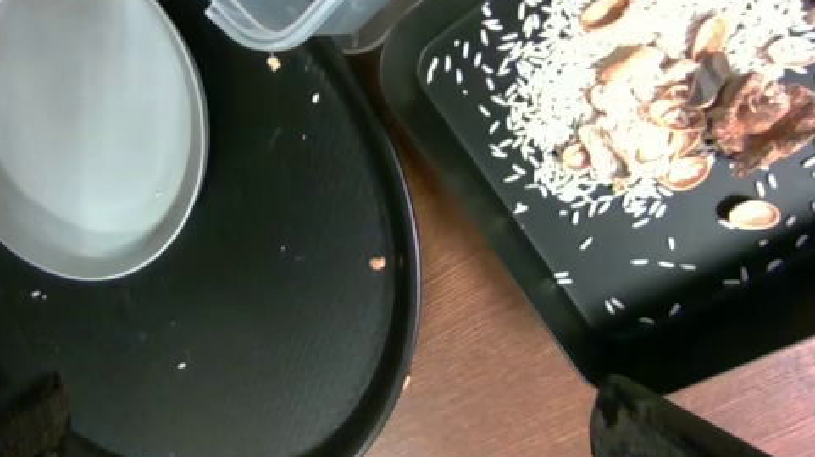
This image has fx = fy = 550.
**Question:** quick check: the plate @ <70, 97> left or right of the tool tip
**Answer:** Left.

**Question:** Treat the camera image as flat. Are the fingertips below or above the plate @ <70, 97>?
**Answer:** Below.

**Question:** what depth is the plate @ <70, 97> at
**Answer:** Around 12.6 inches.

